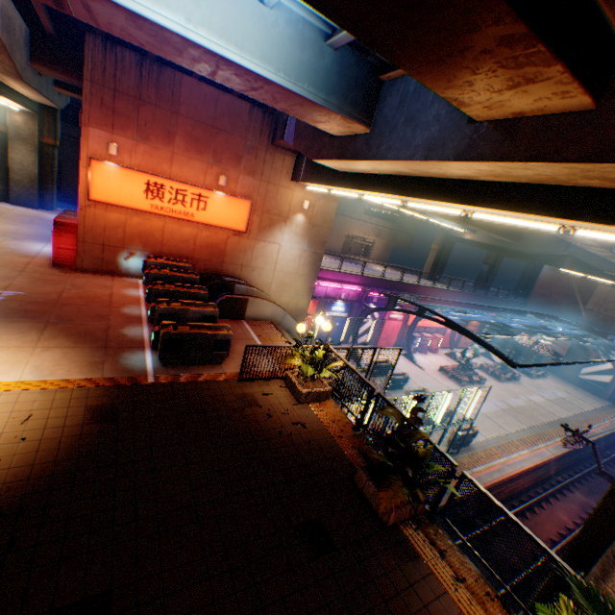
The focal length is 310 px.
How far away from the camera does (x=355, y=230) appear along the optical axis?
49.7 m

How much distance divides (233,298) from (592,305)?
44.3m

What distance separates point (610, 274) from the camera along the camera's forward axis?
28.9 m

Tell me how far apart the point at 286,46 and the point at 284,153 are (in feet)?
28.2

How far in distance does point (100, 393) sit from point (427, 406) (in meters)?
13.4

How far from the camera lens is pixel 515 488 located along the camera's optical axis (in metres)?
18.8

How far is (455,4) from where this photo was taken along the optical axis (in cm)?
349

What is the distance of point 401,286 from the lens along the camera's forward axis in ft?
97.2

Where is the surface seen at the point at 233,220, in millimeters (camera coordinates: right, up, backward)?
(-3704, 4381, -15492)

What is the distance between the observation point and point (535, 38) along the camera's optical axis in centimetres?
367

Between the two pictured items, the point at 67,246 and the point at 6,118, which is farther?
the point at 6,118

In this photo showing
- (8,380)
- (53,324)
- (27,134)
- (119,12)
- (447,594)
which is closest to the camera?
(447,594)

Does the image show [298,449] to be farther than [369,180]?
No

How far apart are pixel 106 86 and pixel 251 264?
9243 mm

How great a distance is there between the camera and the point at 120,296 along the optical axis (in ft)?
39.8

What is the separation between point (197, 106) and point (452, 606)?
56.2ft

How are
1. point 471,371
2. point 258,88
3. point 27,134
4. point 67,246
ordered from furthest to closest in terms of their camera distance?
point 471,371 > point 27,134 > point 67,246 > point 258,88

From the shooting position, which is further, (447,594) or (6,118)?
(6,118)

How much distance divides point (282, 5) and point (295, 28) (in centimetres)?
47

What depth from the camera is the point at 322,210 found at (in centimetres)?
1780

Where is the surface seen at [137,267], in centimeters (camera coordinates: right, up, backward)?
(-798, 188, -1446)

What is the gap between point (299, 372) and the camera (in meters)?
8.65

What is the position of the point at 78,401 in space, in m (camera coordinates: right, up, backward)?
(-4.93, -2.02, -6.62)
